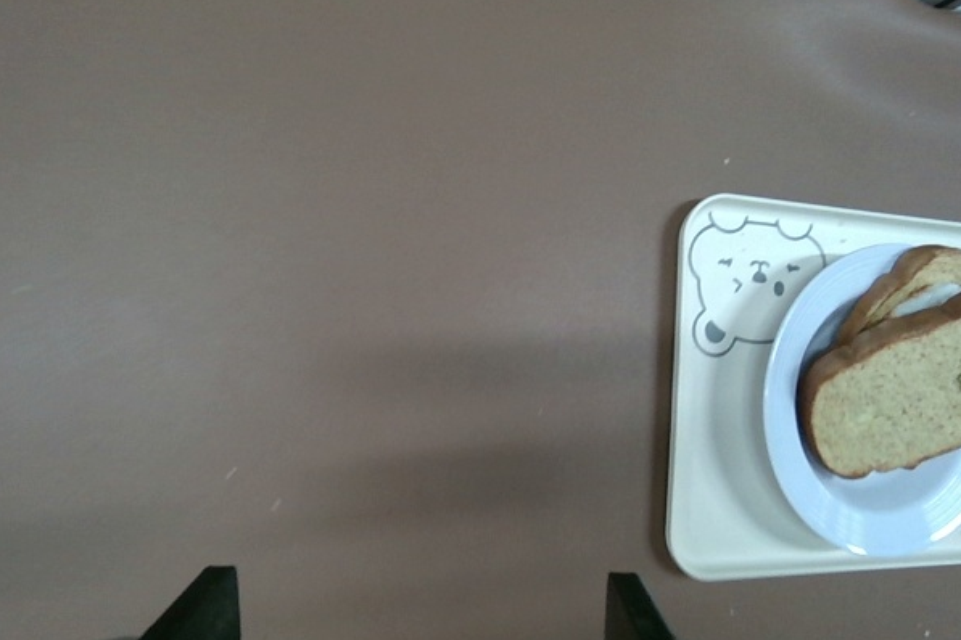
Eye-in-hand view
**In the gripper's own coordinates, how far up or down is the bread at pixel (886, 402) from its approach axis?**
Approximately 0.018m up.

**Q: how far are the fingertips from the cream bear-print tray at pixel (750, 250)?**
0.385m.

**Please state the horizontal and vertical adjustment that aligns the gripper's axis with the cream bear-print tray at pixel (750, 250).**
Move the gripper 0.216m to the right and 0.123m up.

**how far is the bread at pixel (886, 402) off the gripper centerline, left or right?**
0.296m to the right, approximately.

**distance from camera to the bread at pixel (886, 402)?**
About 0.419m.

